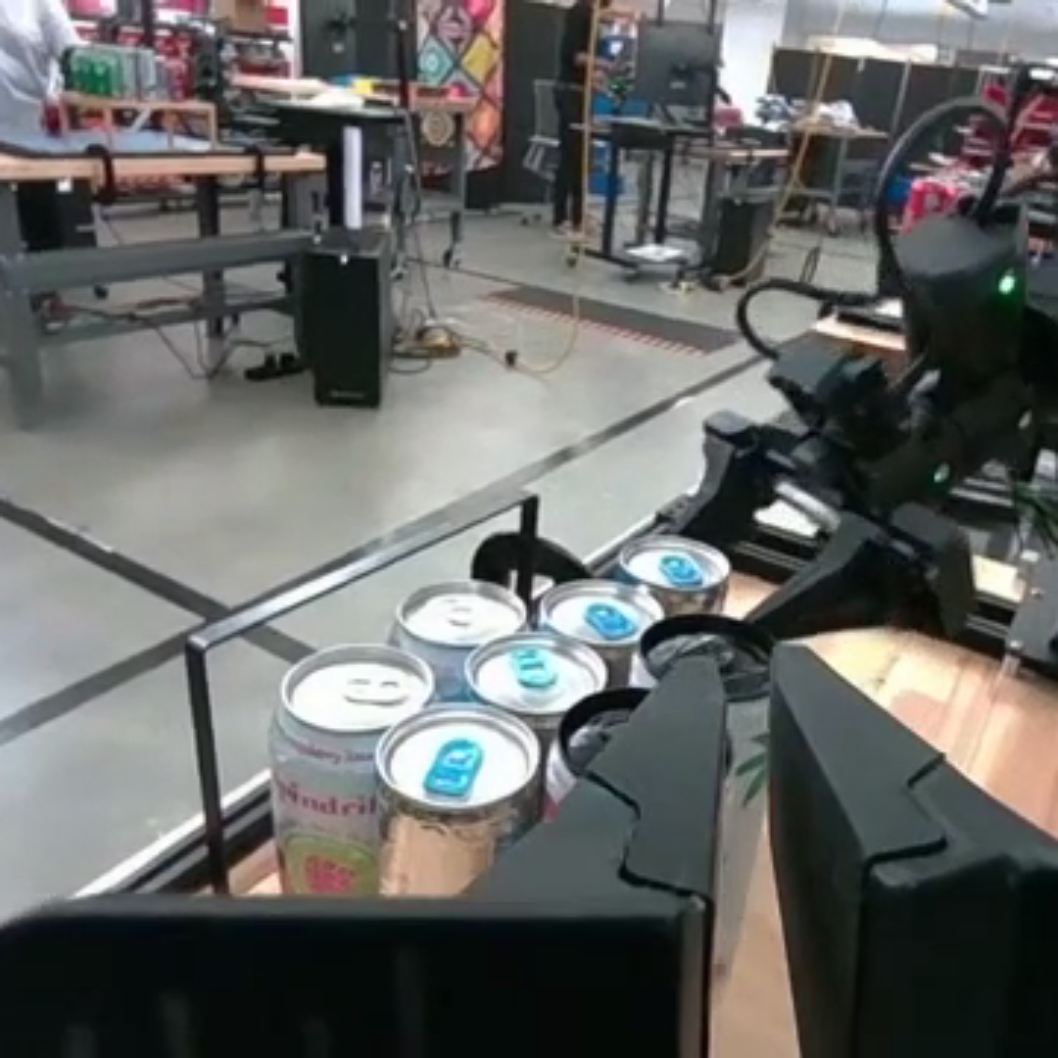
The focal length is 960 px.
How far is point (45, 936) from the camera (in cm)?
3.6
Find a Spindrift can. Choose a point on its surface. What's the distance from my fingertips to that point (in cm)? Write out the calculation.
Where the fingertips would meet: pixel (723, 703), depth: about 11.0 cm
Spindrift can: pixel (456, 762), depth: about 30.4 cm
Ahead = object depth - fingertip depth = 30.4 - 11.0 = 19.4 cm
Right of the fingertips: about -6.7 cm
Down from the fingertips: about 5.3 cm
Straight-line distance = sqrt(ahead^2 + right^2 + down^2) = sqrt(19.4^2 + (-6.7)^2 + 5.3^2) = 21.2 cm
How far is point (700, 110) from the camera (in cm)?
513.4
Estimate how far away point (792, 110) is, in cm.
516.0
